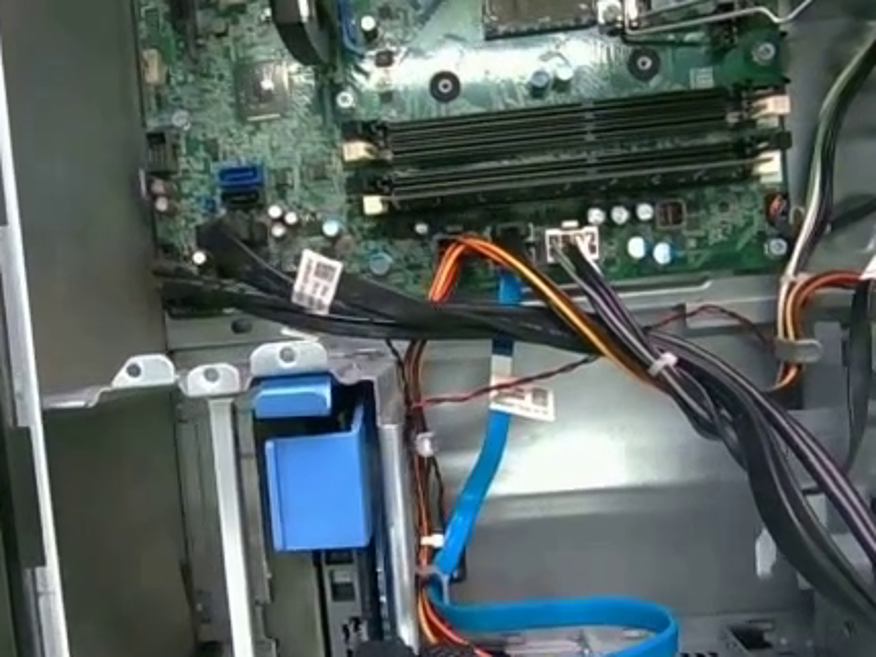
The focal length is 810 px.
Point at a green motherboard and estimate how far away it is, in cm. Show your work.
Position in the image: (480, 98)
Endpoints: (141, 79), (783, 79)
Apparent size = 783 - 141 = 642 px
Actual size ≈ 24.6 cm
Distance = focal length * actual size / apparent size = 810 * 24.6 / 642 = 31.0 cm
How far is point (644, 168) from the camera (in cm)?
29.5
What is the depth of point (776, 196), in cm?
29.3
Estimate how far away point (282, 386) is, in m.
0.182
